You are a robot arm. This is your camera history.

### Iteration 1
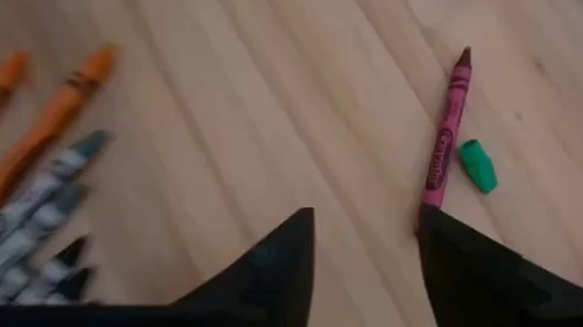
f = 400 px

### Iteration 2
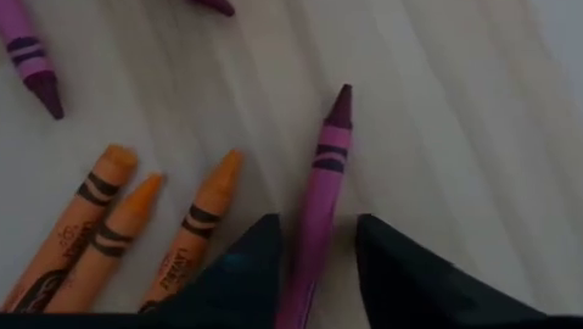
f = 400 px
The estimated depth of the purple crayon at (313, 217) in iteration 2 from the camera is 97 millimetres.
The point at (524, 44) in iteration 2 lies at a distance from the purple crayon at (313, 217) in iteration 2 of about 72 millimetres.

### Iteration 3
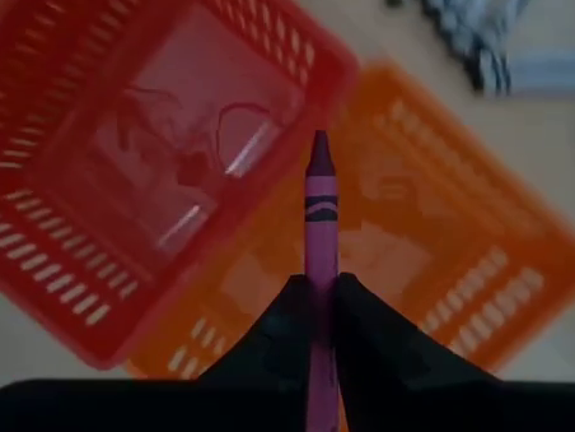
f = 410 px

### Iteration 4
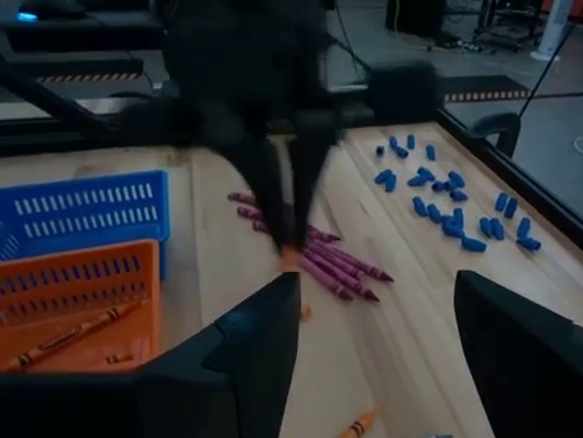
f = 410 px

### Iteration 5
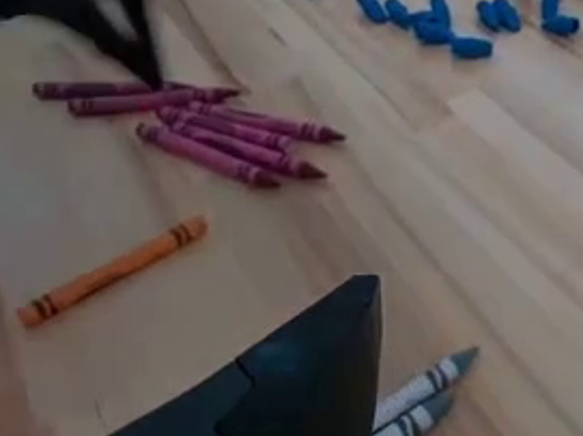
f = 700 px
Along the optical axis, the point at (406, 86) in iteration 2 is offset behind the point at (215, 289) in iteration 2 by 39 millimetres.
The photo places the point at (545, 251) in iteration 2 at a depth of 105 millimetres.
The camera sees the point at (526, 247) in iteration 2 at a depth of 105 millimetres.
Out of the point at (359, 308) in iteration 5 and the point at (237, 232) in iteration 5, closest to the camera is the point at (359, 308) in iteration 5.
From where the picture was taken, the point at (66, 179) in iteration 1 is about 162 millimetres away.
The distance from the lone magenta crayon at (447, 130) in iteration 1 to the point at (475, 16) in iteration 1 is 64 millimetres.
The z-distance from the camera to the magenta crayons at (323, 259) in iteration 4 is 395 millimetres.
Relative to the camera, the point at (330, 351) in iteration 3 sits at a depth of 95 millimetres.
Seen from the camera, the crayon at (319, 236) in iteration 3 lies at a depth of 98 millimetres.
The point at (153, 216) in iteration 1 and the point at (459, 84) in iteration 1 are 142 millimetres apart.
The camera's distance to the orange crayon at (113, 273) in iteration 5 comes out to 327 millimetres.
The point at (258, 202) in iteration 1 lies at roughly 165 millimetres from the camera.
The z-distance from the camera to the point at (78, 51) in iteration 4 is 917 millimetres.
